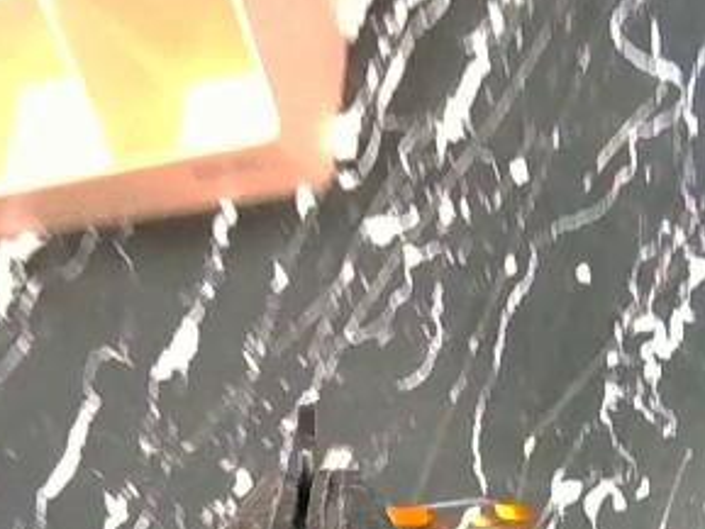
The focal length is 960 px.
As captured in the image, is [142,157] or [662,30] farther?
[142,157]

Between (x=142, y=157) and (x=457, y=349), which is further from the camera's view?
(x=142, y=157)

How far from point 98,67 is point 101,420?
14.5 centimetres

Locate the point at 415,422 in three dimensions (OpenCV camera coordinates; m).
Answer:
(0.022, 0.056, 0.332)

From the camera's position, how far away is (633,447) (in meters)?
0.293

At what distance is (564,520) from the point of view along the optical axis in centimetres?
29.4

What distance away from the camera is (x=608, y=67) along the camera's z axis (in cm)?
35.0

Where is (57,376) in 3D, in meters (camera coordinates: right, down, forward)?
(-0.132, 0.050, 0.427)

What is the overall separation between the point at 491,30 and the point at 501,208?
0.253 ft

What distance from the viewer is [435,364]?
33.7 cm

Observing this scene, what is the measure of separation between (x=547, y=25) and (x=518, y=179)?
6.3 centimetres

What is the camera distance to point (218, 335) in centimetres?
39.0

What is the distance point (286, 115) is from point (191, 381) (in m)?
0.112

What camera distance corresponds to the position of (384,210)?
374mm

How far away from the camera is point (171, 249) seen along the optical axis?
16.57 inches

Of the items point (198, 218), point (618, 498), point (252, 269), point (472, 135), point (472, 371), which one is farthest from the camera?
point (198, 218)

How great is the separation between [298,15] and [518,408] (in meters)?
0.176

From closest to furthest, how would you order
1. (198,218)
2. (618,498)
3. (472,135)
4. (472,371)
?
(618,498) → (472,371) → (472,135) → (198,218)

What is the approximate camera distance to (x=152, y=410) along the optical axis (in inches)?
15.45

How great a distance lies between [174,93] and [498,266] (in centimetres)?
18.4

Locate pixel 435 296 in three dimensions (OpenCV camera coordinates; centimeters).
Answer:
(3.0, 1.2, 34.8)

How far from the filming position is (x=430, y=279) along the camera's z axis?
0.352 metres

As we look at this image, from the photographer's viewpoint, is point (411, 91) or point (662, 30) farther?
point (411, 91)
